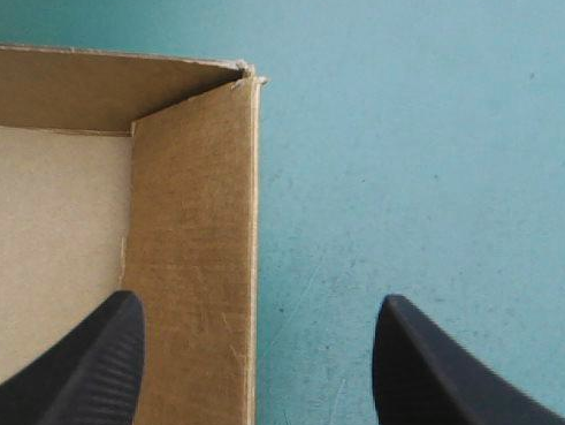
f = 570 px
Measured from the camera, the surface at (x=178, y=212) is 25.2 centimeters away.
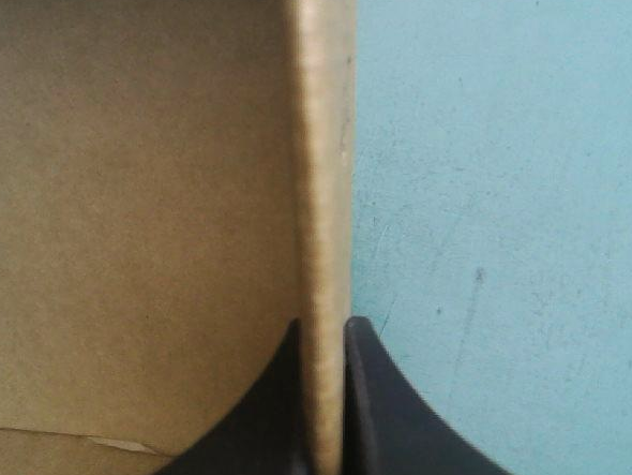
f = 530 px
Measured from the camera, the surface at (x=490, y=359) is 35.7 centimeters away.
